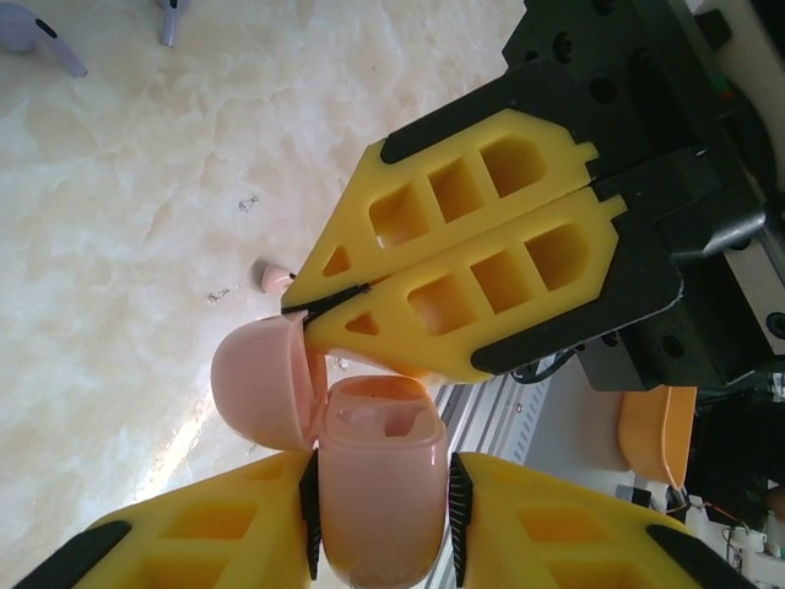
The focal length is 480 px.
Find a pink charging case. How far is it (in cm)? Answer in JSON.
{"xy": [377, 428], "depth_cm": 7.9}
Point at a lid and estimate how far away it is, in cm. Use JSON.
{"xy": [268, 379], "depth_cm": 8.4}
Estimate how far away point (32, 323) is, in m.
0.190
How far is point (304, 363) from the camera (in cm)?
8.8
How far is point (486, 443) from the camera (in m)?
0.441
